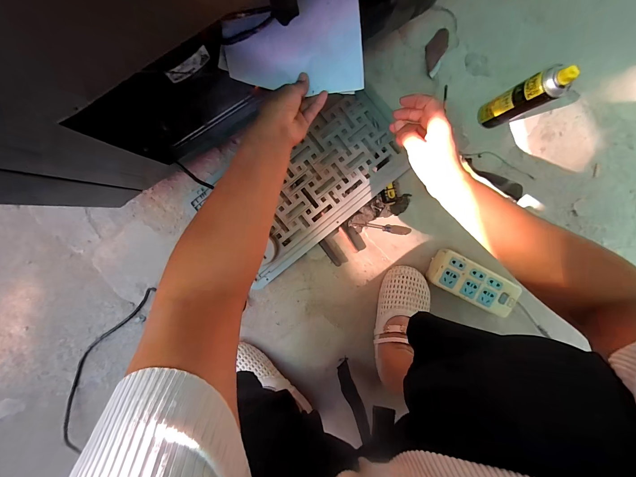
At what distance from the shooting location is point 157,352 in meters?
0.186

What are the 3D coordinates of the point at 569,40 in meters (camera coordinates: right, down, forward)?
(0.522, -0.411, 0.566)

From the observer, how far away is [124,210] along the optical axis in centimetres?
50.8

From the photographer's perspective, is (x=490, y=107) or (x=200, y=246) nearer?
(x=200, y=246)

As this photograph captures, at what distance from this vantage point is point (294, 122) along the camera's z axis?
13.80 inches

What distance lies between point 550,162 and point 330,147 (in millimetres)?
481

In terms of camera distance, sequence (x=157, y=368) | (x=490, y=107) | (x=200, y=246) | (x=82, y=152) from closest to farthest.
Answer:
(x=157, y=368) → (x=200, y=246) → (x=82, y=152) → (x=490, y=107)

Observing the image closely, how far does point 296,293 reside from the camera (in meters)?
0.576

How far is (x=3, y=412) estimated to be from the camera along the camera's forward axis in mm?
535

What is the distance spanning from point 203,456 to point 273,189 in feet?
0.794

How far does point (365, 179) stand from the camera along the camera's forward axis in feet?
1.734

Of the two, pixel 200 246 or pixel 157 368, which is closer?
pixel 157 368

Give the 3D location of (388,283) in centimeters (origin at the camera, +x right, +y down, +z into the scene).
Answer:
(14.9, 9.5, 57.5)

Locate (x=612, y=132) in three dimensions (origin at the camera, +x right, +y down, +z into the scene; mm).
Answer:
(651, -235, 602)

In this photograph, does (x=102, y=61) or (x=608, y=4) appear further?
(x=608, y=4)

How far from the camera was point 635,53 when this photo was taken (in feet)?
1.907

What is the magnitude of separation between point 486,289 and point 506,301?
0.049 meters

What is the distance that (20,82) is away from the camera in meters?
0.347

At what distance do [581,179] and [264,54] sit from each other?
2.314 feet

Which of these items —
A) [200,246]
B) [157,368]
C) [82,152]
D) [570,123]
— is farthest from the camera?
[570,123]

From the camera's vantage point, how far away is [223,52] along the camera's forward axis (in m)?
0.382

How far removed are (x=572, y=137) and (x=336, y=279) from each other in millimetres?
596

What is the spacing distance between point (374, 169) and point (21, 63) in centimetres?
52.9
